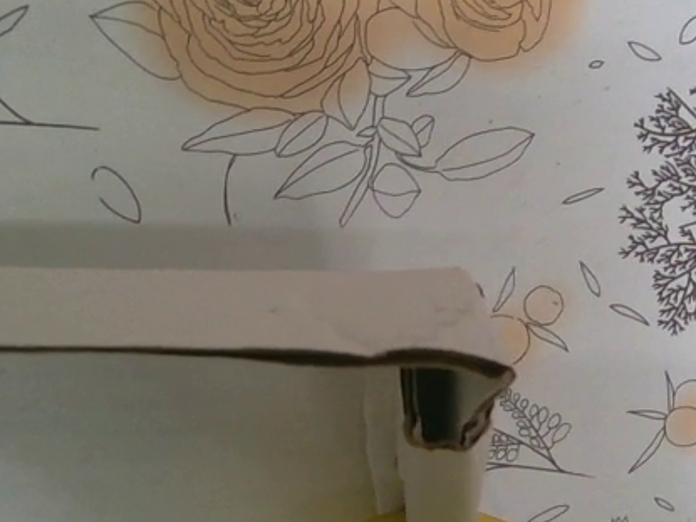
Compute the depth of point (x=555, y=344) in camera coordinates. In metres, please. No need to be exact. Around 0.13 metres.
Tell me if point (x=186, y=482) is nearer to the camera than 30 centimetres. Yes.
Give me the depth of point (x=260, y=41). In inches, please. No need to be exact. Around 5 inches.
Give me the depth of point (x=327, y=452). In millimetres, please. Around 121 millimetres.
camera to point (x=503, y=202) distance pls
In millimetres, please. Around 126 millimetres.
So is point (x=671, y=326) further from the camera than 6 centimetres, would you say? Yes.
